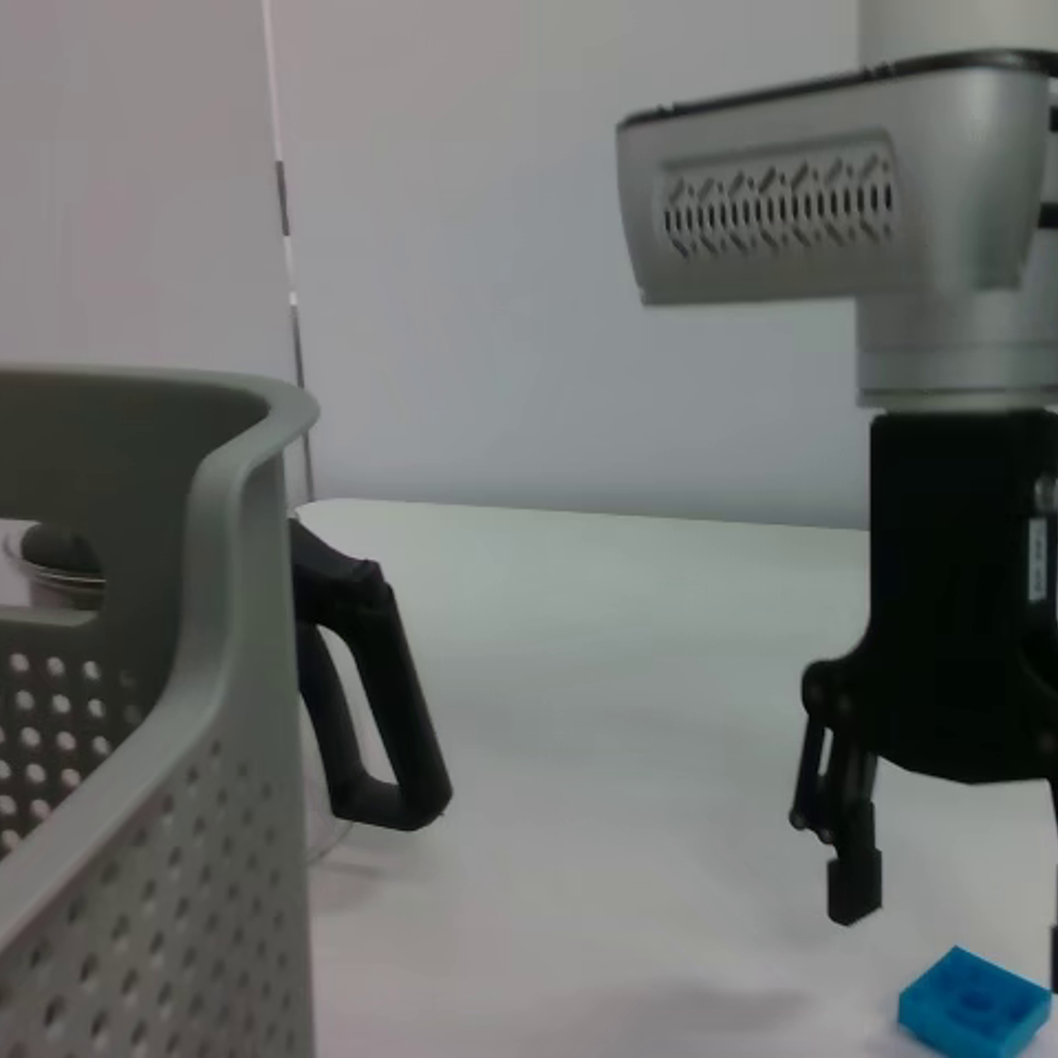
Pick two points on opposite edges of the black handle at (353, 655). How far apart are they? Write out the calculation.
Actual size: about 10.0 cm
Endpoints: (323, 542), (400, 829)
Size in pixels = sqrt((400 - 323)^2 + (829 - 542)^2) = 297 px
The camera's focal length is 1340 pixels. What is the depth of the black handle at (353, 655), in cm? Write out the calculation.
Depth = focal length * actual size / size in pixels = 1340 * 10.0 / 297 = 45.1 cm
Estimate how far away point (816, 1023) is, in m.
0.39
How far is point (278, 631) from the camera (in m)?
0.28
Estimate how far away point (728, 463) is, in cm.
82.6
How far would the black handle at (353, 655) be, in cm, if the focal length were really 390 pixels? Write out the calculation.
Depth = focal length * actual size / size in pixels = 390 * 10.0 / 297 = 13.1 cm
